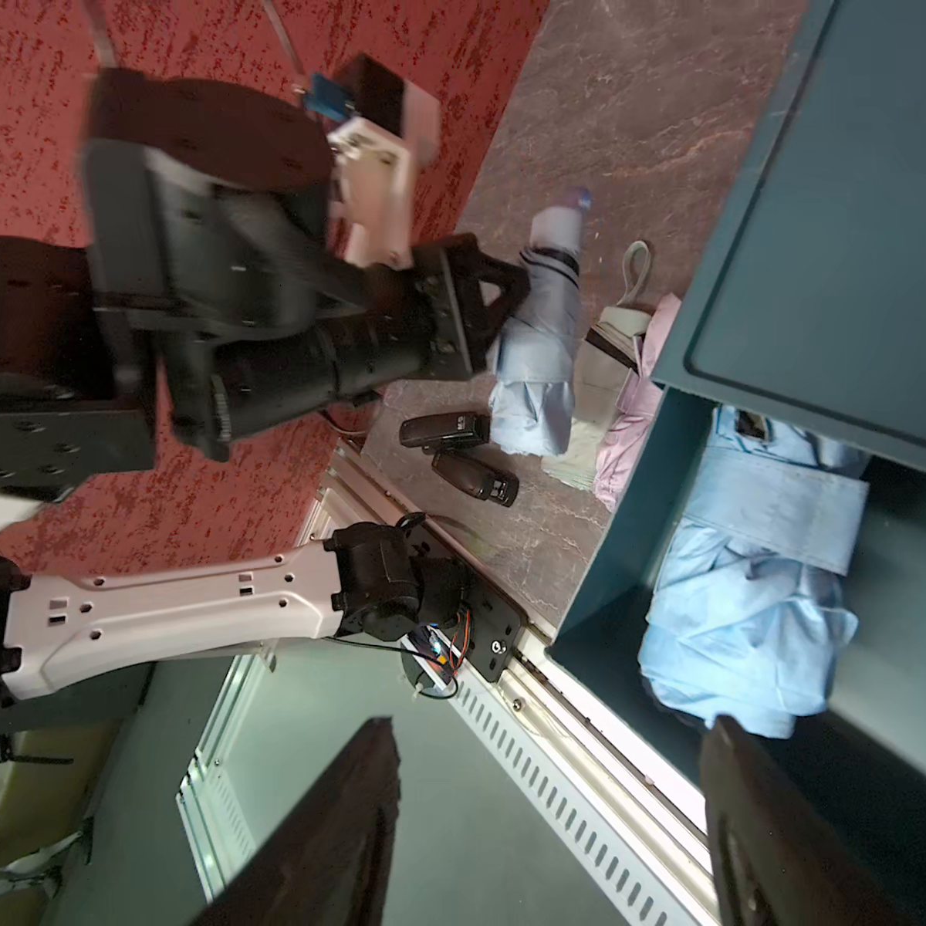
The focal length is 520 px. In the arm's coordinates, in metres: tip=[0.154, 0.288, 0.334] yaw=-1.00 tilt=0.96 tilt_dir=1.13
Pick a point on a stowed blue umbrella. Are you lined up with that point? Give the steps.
Stowed blue umbrella: at (748, 611)
Going straight down, the gripper lands at: (746, 692)
Gap right in the image ≈ 0.005 m
Gap up in the image ≈ 0.026 m
Image right, in the arm's axes = (cos(yaw), sin(yaw)) = (cos(-1.00), sin(-1.00)) = (0.540, -0.841)
Image up, in the arm's axes = (-sin(yaw), cos(yaw)) = (0.841, 0.540)
Move = gap right × image right + gap up × image up = 0.005 × (0.540, -0.841) + 0.026 × (0.841, 0.540) = (0.025, 0.010) m
New position = tip + move = (0.154, 0.288) + (0.025, 0.010) = (0.179, 0.298) m
Length of the move = √(0.025² + 0.010²) = 0.027 m
Lined up (within 0.02 m)? 0.027 ≥ 0.02, so no
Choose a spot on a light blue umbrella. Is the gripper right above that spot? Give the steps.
Light blue umbrella: at (536, 353)
Going straight down, the gripper lands at: (746, 692)
Gap right in the image ≈ -0.121 m
Gap up in the image ≈ 0.178 m
Image right, in the arm's axes = (cos(yaw), sin(yaw)) = (cos(-1.00), sin(-1.00)) = (0.540, -0.841)
Image up, in the arm's axes = (-sin(yaw), cos(yaw)) = (0.841, 0.540)
Move = gap right × image right + gap up × image up = -0.121 × (0.540, -0.841) + 0.178 × (0.841, 0.540) = (0.084, 0.198) m
New position = tip + move = (0.154, 0.288) + (0.084, 0.198) = (0.238, 0.486) m
Length of the move = √(0.084² + 0.198²) = 0.215 m
Lined up (within 0.02 m)? 0.215 ≥ 0.02, so no
